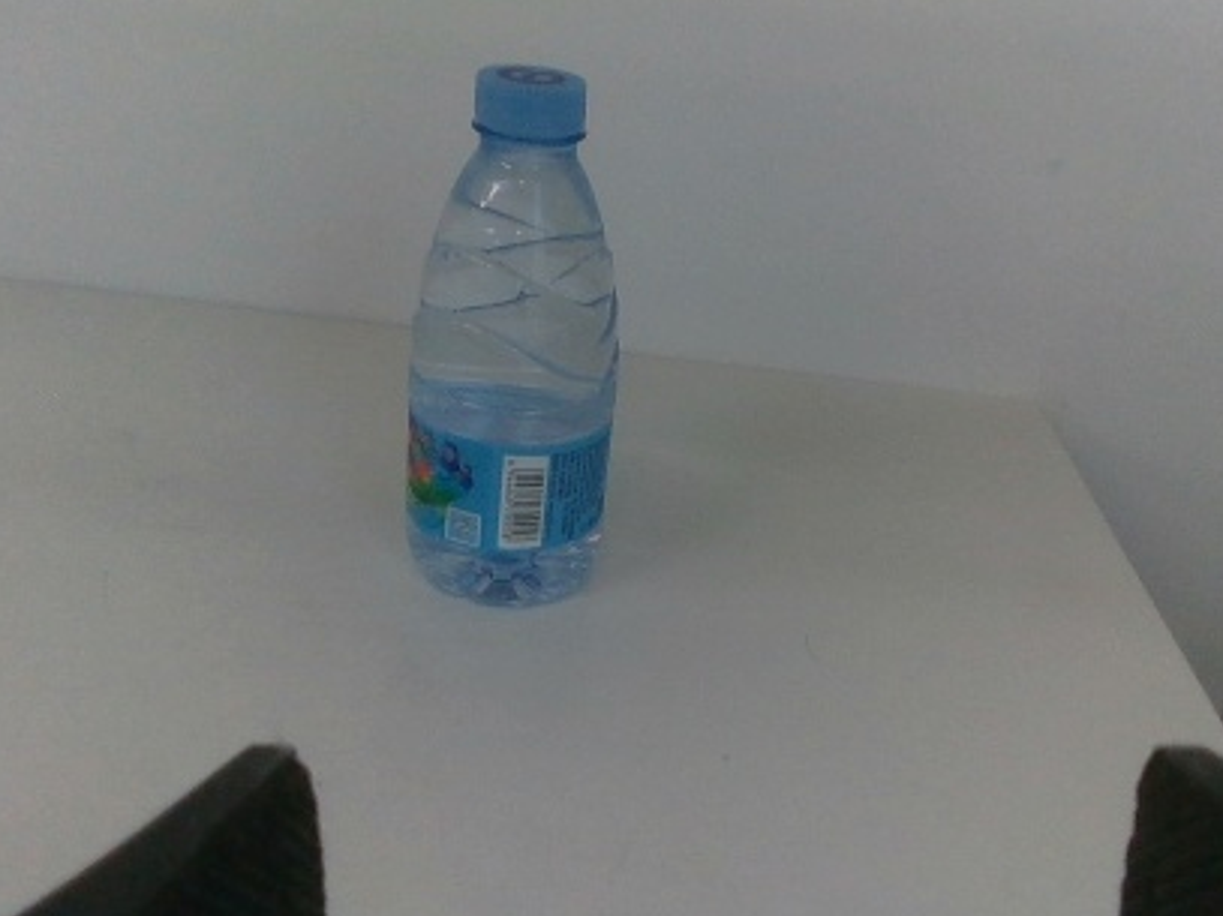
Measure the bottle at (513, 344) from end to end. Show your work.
Actual span ≈ 17.1 cm
Endpoints: (508, 605), (520, 67)
Span in the image = sqrt((520 - 508)^2 + (605 - 67)^2) = 538 px
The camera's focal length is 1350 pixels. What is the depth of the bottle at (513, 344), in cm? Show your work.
Depth = focal length * actual span / span in the image = 1350 * 17.1 / 538 = 42.9 cm
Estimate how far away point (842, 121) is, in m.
0.602
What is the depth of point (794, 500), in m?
0.552
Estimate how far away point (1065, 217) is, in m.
0.623
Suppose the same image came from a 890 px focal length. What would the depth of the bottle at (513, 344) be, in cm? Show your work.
Depth = focal length * actual span / span in the image = 890 * 17.1 / 538 = 28.3 cm
